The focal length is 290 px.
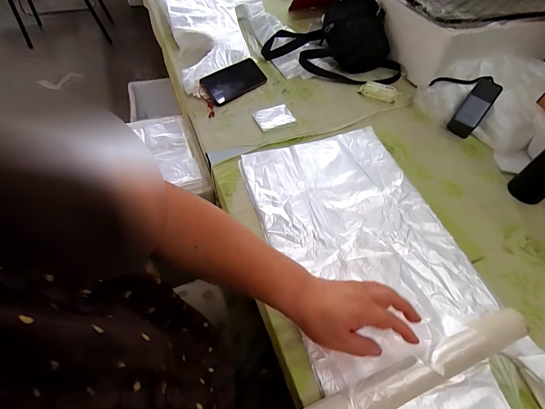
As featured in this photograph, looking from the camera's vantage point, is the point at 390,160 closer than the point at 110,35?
Yes

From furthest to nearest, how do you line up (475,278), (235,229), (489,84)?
(489,84) → (475,278) → (235,229)

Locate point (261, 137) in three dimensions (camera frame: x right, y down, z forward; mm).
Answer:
(-23, -148, 640)

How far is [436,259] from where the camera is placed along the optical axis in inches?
18.52

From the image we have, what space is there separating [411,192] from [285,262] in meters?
0.329

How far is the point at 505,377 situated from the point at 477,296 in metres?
0.106

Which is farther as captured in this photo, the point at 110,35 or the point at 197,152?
the point at 110,35

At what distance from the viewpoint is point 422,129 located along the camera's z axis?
0.664 m

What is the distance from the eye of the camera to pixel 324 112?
27.49 inches

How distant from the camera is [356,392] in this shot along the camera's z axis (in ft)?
1.099

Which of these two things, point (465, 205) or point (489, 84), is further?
point (489, 84)

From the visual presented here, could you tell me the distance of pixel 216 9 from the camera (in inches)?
37.11

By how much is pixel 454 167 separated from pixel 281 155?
1.201ft

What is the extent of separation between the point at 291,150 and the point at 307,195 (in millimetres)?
123

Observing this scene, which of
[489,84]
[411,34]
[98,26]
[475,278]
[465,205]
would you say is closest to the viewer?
[475,278]

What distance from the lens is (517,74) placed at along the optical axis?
2.283ft

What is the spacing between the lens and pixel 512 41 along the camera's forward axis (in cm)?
70.1

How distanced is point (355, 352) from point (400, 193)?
1.040 feet

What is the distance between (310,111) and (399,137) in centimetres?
21.8

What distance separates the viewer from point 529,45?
733 millimetres

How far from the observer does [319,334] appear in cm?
33.8

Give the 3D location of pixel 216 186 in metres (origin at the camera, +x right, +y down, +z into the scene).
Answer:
(-0.109, -0.036, 0.568)

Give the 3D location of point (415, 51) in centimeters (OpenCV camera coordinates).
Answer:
(36.8, -39.4, 72.5)
